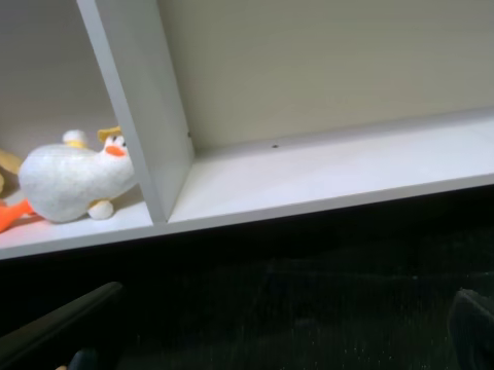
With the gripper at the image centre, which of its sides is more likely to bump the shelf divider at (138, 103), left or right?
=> left
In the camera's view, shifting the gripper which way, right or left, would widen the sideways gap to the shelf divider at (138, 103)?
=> right
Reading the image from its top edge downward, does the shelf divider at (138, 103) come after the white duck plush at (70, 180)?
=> no
